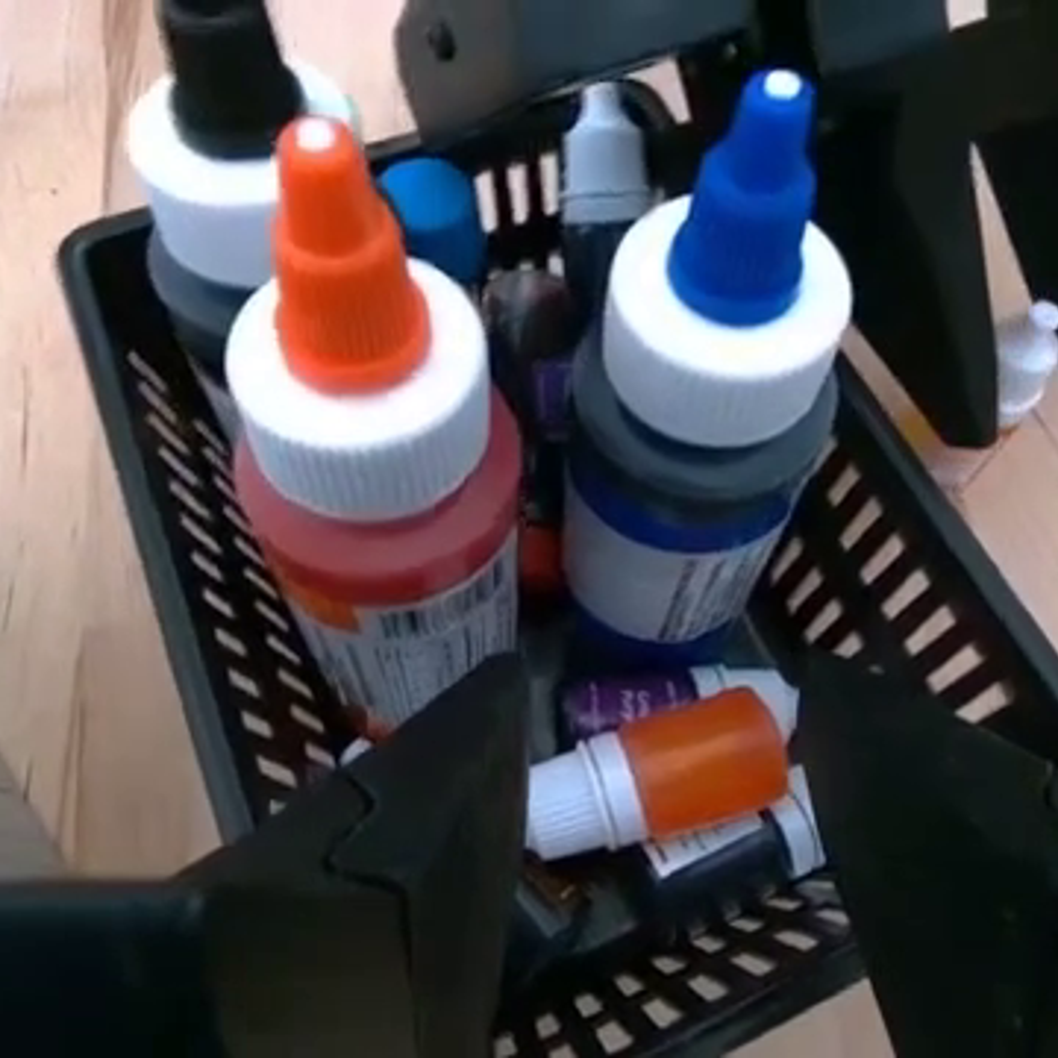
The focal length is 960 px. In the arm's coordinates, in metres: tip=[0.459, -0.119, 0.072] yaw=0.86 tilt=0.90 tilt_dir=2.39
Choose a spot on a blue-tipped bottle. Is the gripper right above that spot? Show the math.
Blue-tipped bottle: at (706, 383)
Going straight down, the gripper lands at: (639, 804)
Error right in the picture ≈ 0.003 m
Error up in the picture ≈ 0.027 m
Picture right, in the arm's axes = (cos(yaw), sin(yaw)) = (cos(0.86), sin(0.86)) = (0.652, 0.758)
Picture up, in the arm's axes = (-sin(yaw), cos(yaw)) = (-0.758, 0.652)
Move = error right · picture right + error up · picture up = 0.003 · (0.652, 0.758) + 0.027 · (-0.758, 0.652) = (-0.019, 0.020) m
New position = tip + move = (0.459, -0.119) + (-0.019, 0.020) = (0.440, -0.099) m
Length of the move = √((-0.019)² + 0.020²) = 0.028 m
Lined up (within 0.02 m)? 0.028 ≥ 0.02, so no
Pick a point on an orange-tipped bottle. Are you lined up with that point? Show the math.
Orange-tipped bottle: at (357, 442)
Going straight down, the gripper lands at: (639, 804)
Error right in the picture ≈ -0.033 m
Error up in the picture ≈ 0.017 m
Picture right, in the arm's axes = (cos(yaw), sin(yaw)) = (cos(0.86), sin(0.86)) = (0.652, 0.758)
Picture up, in the arm's axes = (-sin(yaw), cos(yaw)) = (-0.758, 0.652)
Move = error right · picture right + error up · picture up = -0.033 · (0.652, 0.758) + 0.017 · (-0.758, 0.652) = (-0.034, -0.014) m
New position = tip + move = (0.459, -0.119) + (-0.034, -0.014) = (0.425, -0.133) m
Length of the move = √((-0.034)² + (-0.014)²) = 0.037 m
Lined up (within 0.02 m)? 0.037 ≥ 0.02, so no
